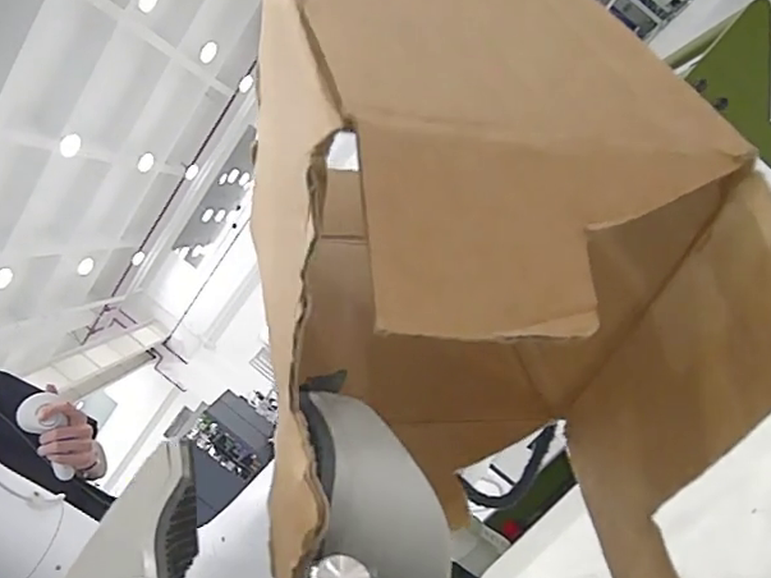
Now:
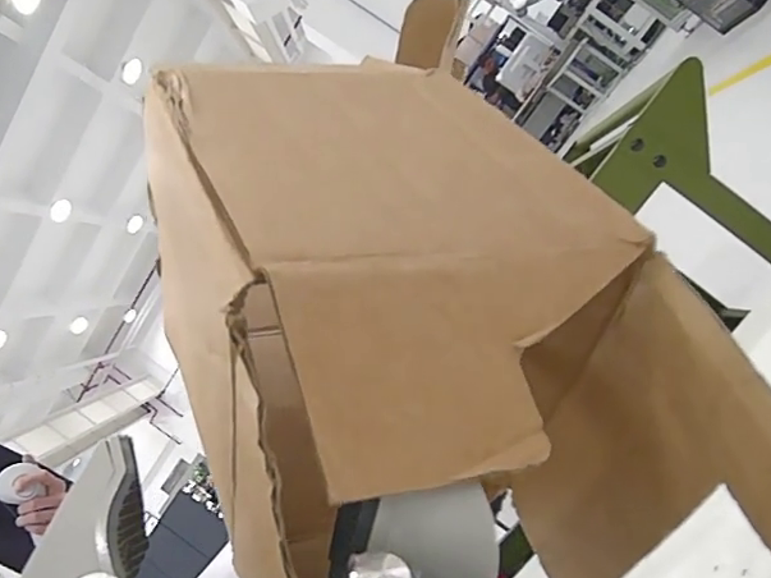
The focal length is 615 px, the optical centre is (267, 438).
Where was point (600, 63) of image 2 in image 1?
[639, 12]
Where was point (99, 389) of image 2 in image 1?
[104, 332]
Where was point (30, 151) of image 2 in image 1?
[40, 80]
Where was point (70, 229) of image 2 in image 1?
[80, 165]
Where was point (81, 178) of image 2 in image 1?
[92, 111]
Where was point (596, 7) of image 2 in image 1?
out of view
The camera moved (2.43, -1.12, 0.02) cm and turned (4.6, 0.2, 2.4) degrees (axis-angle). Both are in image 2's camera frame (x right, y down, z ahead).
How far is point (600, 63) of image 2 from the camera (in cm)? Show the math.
In image 1: (639, 12)
Lens distortion: too large to triangulate
Estimated depth ≈ 495.2 cm
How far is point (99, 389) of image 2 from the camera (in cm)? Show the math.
In image 1: (104, 332)
Lens distortion: small
Corrected for the turn = (104, 332) rotated by (-4.6, -0.2, -2.4) degrees = (100, 389)
Disparity in x = 100 − 99 = 1 px, too small to triangulate
Estimated depth ≈ 584.4 cm
